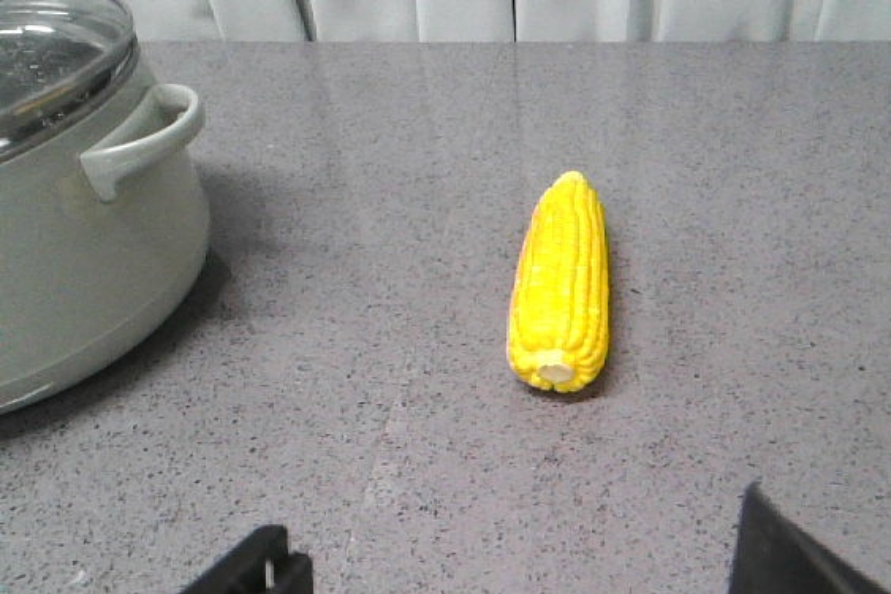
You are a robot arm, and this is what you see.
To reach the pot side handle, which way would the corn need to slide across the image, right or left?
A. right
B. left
B
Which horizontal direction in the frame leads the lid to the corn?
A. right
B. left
A
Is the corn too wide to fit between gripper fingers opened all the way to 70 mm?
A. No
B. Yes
A
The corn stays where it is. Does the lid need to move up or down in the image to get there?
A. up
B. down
B
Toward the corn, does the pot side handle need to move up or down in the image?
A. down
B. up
A
